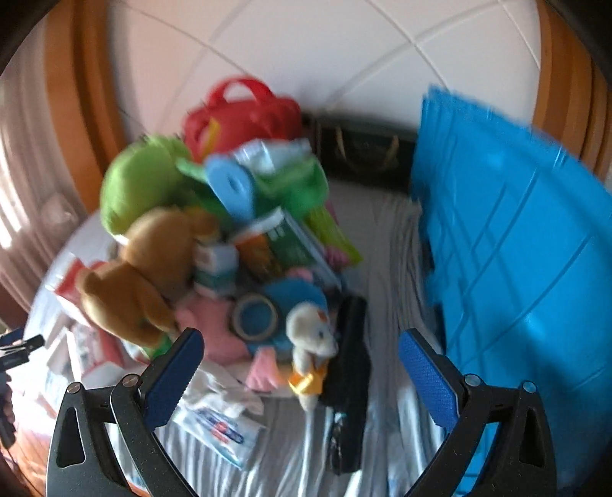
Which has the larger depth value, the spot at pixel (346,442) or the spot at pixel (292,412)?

The spot at pixel (292,412).

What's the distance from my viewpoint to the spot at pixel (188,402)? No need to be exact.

8in.

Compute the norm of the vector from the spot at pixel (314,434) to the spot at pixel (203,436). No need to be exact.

5in.

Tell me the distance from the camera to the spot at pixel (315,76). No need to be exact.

18in.

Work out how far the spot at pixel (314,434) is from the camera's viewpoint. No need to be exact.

8in.

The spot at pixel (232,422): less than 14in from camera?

Yes.

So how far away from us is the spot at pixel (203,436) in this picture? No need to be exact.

8in.

